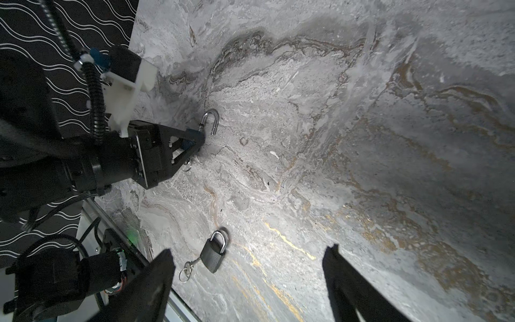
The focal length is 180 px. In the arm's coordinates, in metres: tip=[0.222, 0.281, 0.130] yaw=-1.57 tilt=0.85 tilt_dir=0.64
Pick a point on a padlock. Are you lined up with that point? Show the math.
Padlock: pixel (213, 252)
Where the gripper would land if lowered straight down: (309, 224)
Error right in the picture ~ -0.127 m
Error up in the picture ~ -0.043 m
Picture right, in the arm's axes = (cos(yaw), sin(yaw)) = (cos(-1.57), sin(-1.57)) = (0.001, -1.000)
Picture up, in the arm's axes = (-sin(yaw), cos(yaw)) = (1.000, 0.001)
Move = error right * picture right + error up * picture up = -0.127 * (0.001, -1.000) + (-0.043) * (1.000, 0.001) = (-0.043, 0.127) m
New position = tip + move = (0.222, 0.281) + (-0.043, 0.127) = (0.179, 0.408) m
Length of the move = sqrt((-0.043)**2 + 0.127**2) = 0.134 m
Lined up (within 0.02 m)? 0.134 >= 0.02, so no
